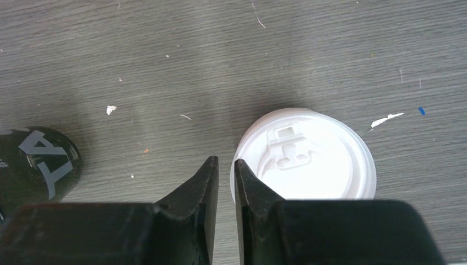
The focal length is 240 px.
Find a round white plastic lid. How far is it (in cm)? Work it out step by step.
Pixel: (305, 154)
Opposite edges: (234, 155), (369, 152)
Apparent size = √((369 − 234)² + (155 − 152)²) = 135 px
True size ≈ 9.0 cm
Distance from the camera = focal length × true size ÷ apparent size = 240 × 9.0 ÷ 135 = 16.0 cm
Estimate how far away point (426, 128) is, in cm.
19.7
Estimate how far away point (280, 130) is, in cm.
15.8
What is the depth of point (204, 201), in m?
0.082
